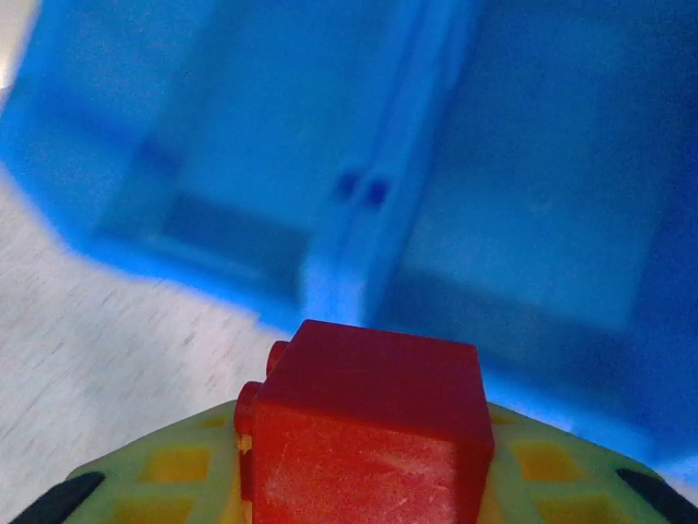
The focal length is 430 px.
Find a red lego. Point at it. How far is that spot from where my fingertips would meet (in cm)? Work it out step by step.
Where the fingertips would meet: at (356, 425), depth ≈ 9.3 cm
Red lego: at (366, 425), depth ≈ 6.6 cm
Ahead = object depth − fingertip depth = 6.6 − 9.3 = -2.7 cm
Right of the fingertips ≈ 0.1 cm
Down from the fingertips ≈ -1.0 cm
Total distance = √(ahead² + right² + down²) = √((-2.7)² + 0.1² + (-1.0)²) = 2.9 cm
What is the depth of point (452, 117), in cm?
24.9
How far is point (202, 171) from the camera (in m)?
0.272
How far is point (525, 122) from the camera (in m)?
0.244
